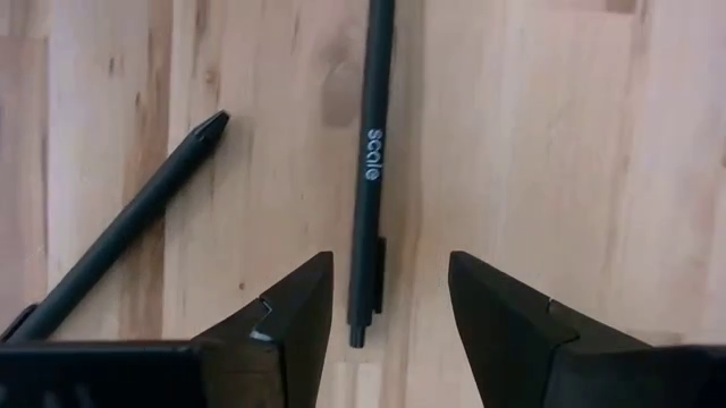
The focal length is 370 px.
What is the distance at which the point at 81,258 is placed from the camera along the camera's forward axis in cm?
13.6

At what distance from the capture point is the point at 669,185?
0.147m

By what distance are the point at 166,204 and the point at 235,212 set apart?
26mm

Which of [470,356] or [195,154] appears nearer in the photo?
[470,356]

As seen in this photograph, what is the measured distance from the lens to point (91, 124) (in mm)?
136

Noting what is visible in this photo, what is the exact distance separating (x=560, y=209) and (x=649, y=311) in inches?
2.30

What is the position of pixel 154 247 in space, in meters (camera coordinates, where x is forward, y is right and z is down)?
(0.140, -0.081, 0.015)

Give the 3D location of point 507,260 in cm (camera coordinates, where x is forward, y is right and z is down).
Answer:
(14.7, 5.7, 2.1)

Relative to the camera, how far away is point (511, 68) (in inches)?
5.55

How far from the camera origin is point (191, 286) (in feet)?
0.466

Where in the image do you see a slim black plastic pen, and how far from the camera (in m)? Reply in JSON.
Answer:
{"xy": [371, 170], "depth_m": 0.134}

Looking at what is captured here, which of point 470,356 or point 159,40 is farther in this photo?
point 159,40

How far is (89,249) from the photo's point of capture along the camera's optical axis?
0.447 ft

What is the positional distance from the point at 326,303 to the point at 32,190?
0.128 metres

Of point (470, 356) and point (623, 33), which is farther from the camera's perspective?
point (623, 33)

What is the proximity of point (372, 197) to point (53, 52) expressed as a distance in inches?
5.06

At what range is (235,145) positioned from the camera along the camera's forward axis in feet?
0.455

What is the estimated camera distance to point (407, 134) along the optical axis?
14.1cm
